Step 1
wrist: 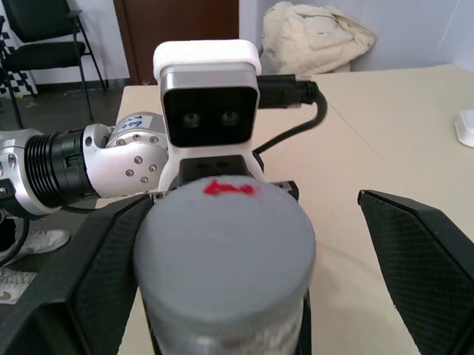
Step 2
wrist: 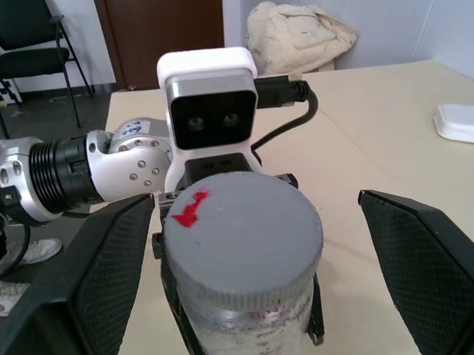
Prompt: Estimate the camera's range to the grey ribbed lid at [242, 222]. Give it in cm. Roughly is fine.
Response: 9 cm

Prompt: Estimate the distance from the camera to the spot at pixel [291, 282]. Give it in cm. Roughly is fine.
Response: 7 cm

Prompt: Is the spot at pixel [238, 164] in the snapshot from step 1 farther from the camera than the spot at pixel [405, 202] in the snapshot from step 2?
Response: yes

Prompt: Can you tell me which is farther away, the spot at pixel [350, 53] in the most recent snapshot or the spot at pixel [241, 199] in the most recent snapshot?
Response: the spot at pixel [350, 53] in the most recent snapshot

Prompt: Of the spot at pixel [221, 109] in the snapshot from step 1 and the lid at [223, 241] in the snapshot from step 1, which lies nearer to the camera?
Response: the lid at [223, 241] in the snapshot from step 1

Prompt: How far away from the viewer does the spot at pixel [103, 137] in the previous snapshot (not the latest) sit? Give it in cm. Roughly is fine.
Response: 22 cm

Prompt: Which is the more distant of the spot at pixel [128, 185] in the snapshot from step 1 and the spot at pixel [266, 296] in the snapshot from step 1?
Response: the spot at pixel [128, 185] in the snapshot from step 1

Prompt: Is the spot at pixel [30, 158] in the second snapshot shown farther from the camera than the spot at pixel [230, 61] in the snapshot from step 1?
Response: yes

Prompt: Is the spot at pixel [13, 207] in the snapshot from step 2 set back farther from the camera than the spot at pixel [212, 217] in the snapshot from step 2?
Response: yes

